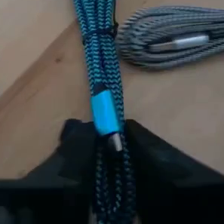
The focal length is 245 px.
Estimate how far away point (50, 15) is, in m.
0.132
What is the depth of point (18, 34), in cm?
12.8
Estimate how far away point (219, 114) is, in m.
0.108
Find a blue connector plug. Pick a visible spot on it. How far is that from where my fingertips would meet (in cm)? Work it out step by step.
Where the fingertips would meet: pixel (112, 133), depth: about 11.0 cm
Blue connector plug: pixel (102, 112), depth: about 9.6 cm
Ahead = object depth - fingertip depth = 9.6 - 11.0 = -1.4 cm
Right of the fingertips: about -0.5 cm
Down from the fingertips: about -1.0 cm
Distance = sqrt(ahead^2 + right^2 + down^2) = sqrt((-1.4)^2 + (-0.5)^2 + (-1.0)^2) = 1.8 cm
